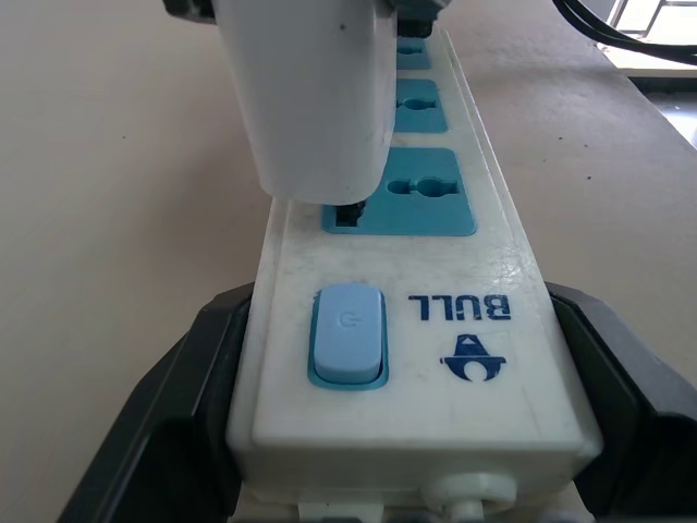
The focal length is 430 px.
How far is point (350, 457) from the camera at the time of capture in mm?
65

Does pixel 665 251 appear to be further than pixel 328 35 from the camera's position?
Yes

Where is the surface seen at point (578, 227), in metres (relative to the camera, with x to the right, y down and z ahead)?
(0.077, -0.012, 0.142)

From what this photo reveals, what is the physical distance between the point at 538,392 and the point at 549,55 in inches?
8.94

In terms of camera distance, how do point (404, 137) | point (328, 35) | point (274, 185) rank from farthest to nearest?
point (404, 137)
point (274, 185)
point (328, 35)

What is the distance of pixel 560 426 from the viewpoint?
0.065m

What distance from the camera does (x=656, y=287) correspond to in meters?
0.125

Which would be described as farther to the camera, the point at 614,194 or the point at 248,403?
the point at 614,194

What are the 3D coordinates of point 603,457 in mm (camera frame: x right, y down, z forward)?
(39, 30, 65)

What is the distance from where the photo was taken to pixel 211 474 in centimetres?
6.5

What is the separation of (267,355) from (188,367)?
1.3 centimetres

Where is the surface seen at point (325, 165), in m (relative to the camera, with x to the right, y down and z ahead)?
(-0.004, -0.017, 0.074)

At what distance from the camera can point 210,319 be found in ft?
0.258

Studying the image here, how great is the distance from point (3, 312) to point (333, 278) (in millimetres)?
100

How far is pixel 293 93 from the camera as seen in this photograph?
65 mm

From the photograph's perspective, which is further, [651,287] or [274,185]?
[651,287]

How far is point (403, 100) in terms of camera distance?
0.135 m

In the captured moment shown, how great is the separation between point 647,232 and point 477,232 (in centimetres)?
8.5

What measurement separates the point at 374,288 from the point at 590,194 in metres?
0.115

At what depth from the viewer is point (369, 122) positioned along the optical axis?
70mm

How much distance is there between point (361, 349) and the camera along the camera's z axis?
0.070 metres

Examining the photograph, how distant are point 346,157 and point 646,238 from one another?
118 mm

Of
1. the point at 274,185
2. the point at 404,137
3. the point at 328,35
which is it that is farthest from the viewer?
the point at 404,137
